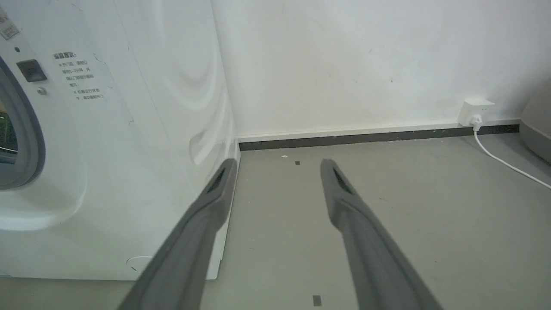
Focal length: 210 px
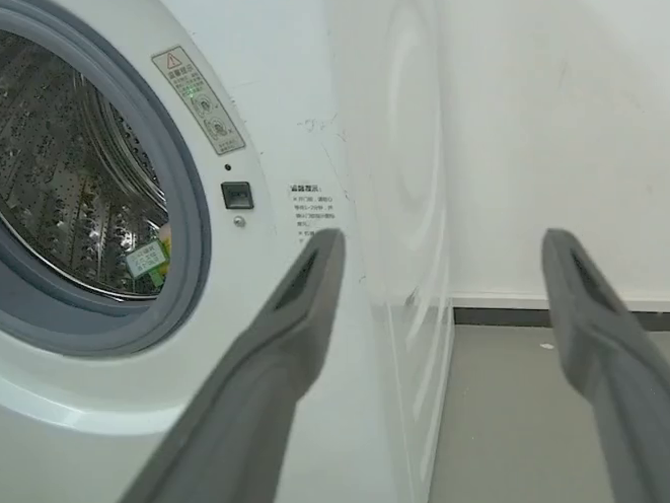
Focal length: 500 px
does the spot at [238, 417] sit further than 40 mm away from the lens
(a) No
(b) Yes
(b)
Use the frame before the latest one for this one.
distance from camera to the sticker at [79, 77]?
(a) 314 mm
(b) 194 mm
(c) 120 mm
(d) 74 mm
(b)
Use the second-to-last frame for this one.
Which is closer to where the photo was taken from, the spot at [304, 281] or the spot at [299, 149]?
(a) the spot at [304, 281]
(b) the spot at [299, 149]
(a)
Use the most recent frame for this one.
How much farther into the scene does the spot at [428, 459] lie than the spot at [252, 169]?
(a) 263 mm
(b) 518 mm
(a)
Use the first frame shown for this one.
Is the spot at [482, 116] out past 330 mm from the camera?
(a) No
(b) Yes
(b)
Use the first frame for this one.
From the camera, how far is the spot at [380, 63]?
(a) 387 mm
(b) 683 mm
(b)
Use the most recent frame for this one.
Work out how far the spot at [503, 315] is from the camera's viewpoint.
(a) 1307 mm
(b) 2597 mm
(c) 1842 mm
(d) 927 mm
(d)
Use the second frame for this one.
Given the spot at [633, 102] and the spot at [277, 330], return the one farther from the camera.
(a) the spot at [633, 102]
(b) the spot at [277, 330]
(a)
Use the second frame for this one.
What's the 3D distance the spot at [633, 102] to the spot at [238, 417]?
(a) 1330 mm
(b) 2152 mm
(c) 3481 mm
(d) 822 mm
(d)
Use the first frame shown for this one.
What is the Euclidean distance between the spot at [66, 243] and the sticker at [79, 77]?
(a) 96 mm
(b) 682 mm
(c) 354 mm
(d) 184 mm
(c)
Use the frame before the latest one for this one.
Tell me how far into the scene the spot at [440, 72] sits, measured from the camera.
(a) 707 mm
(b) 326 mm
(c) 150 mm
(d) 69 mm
(a)
